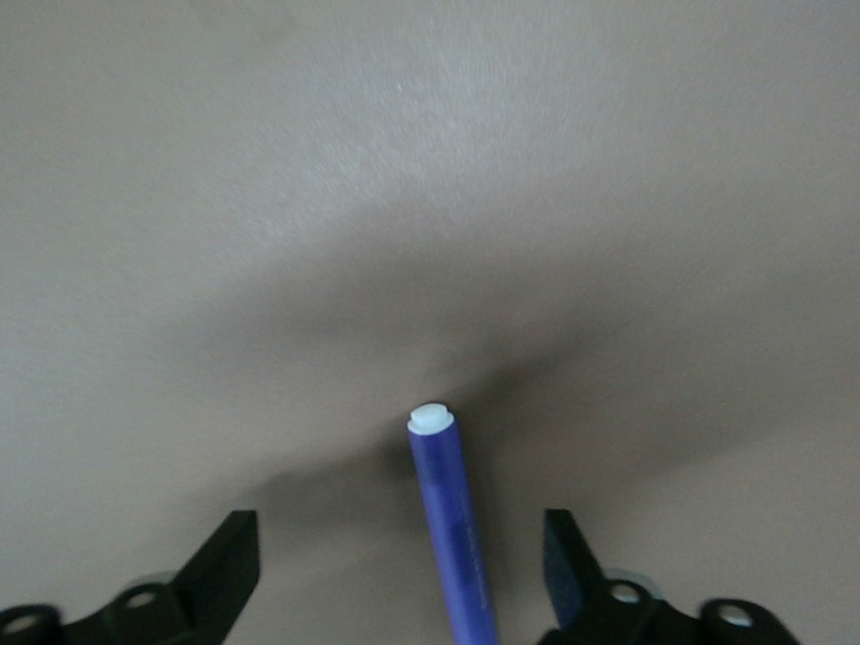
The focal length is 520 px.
sideways and up-down gripper shift to the pen seen at x=452, y=538 (centimeters; use signs: + is right and down): 1.6, 0.6
